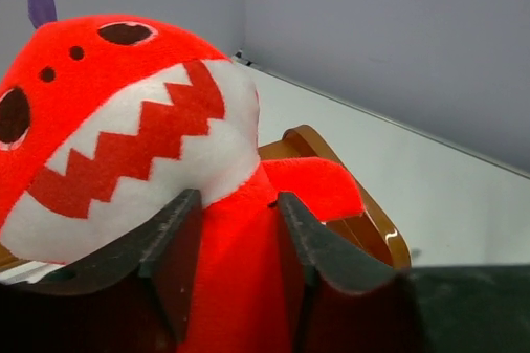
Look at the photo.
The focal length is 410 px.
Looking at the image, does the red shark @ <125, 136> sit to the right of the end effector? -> nope
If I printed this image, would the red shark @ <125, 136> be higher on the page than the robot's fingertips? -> yep
